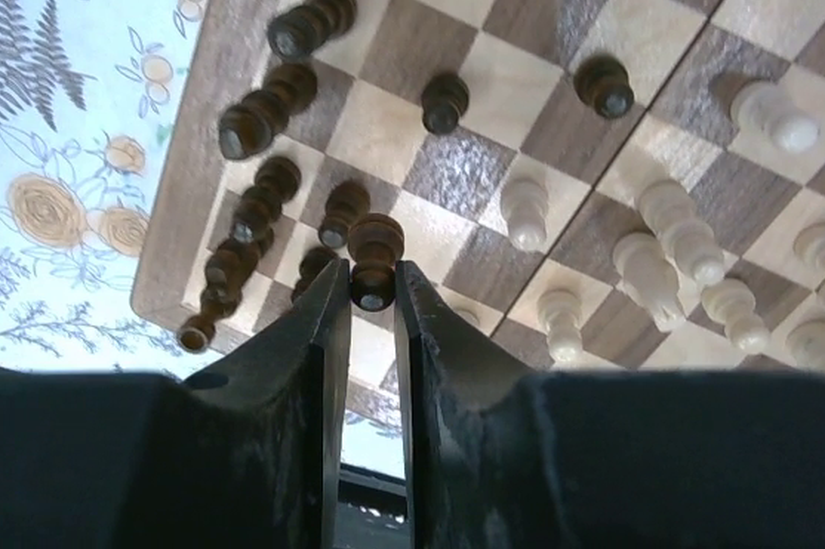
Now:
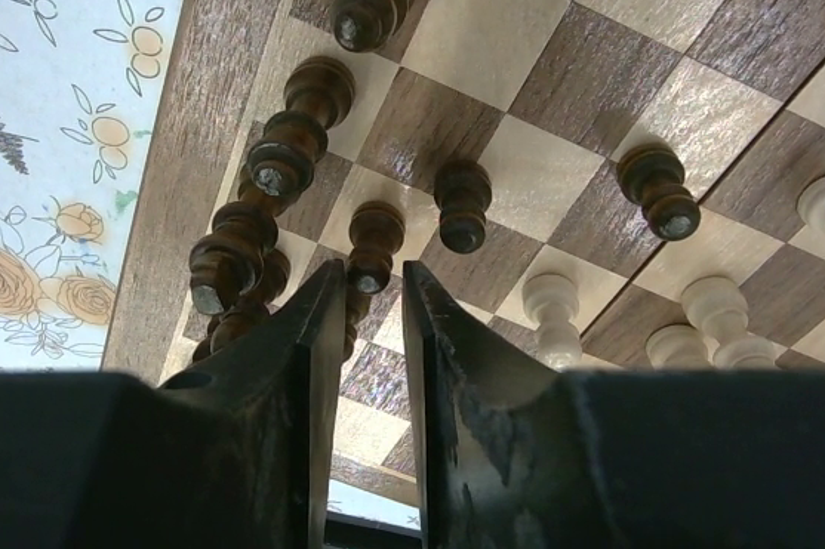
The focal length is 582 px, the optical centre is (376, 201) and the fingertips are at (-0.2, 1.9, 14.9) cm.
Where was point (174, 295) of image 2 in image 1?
[198, 225]
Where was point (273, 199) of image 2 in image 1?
[287, 94]
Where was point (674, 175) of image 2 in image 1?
[617, 74]
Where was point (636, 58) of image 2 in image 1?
out of view
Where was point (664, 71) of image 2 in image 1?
out of view
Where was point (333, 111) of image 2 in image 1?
[339, 19]
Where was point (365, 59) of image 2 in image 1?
out of view
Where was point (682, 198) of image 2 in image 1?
[619, 84]
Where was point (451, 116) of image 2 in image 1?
[435, 34]
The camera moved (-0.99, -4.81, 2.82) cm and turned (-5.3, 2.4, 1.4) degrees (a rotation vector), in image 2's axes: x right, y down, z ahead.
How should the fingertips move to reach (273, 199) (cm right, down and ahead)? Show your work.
Match in image 1: (287, 94)
Lens distortion: small
Without the rotation = (287, 94) rotated by (5.3, -2.4, -1.4) degrees = (256, 39)
Shift in y = 39 - 199 = -160 px
Pixels from centre = 39 - 201 = -162 px
Depth = (focal length × move down - pixels from centre × move ahead) / shift = (582 × (-4.81) - (-162) × 2.82) / (-160) = (-2799.42 - (-456.84)) / (-160) = -2342.58 / (-160) = 14.6 cm
Right of the camera = (x - centre x) × depth / focal length = (273 - 376) × 14.6 / 582 = -2.6 cm
Down from the camera = (y - centre y) × depth / focal length = (199 - 201) × 14.6 / 582 = -0.1 cm
From the fingertips = (right, down, depth) - fingertips = (-2.6, -0.1, 14.6) - (-0.2, 1.9, 14.9) = (-2.4, -2.0, -0.3) cm
Between the fingers? maybe
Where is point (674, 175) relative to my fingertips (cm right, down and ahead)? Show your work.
Match in image 1: (617, 74)
Lens distortion: small
Without the rotation = (617, 74) rotated by (5.3, -2.4, -1.4) degrees = (591, 13)
Shift in y = 13 - 175 = -162 px
Pixels from centre = 13 - 201 = -188 px
Depth = (focal length × move down - pixels from centre × move ahead) / shift = (582 × (-4.81) - (-188) × 2.82) / (-162) = (-2799.42 - (-530.16)) / (-162) = -2269.26 / (-162) = 14.0 cm
Right of the camera = (x - centre x) × depth / focal length = (674 - 376) × 14.0 / 582 = 7.2 cm
Down from the camera = (y - centre y) × depth / focal length = (175 - 201) × 14.0 / 582 = -0.6 cm
From the fingertips = (right, down, depth) - fingertips = (7.2, -0.6, 14.0) - (-0.2, 1.9, 14.9) = (7.4, -2.5, -0.9) cm
Between the fingers? no
